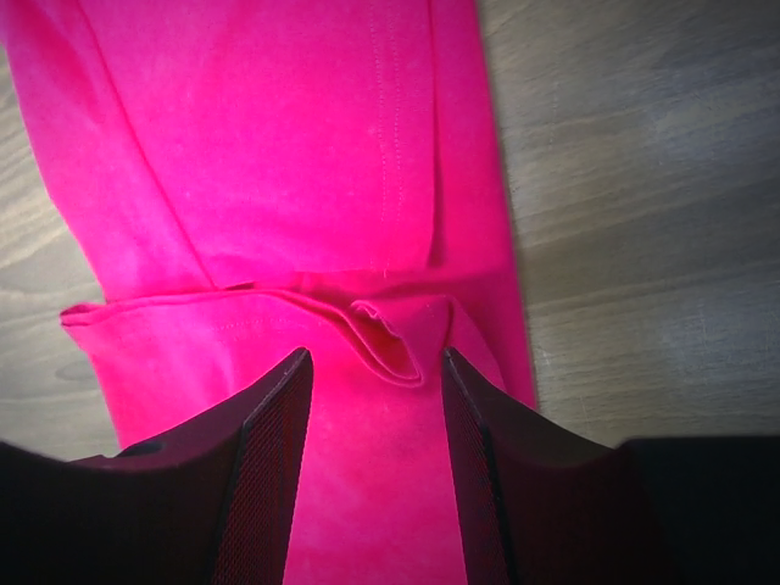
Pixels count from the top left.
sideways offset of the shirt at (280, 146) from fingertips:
left 1.7 inches
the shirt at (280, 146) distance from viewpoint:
8.3 inches
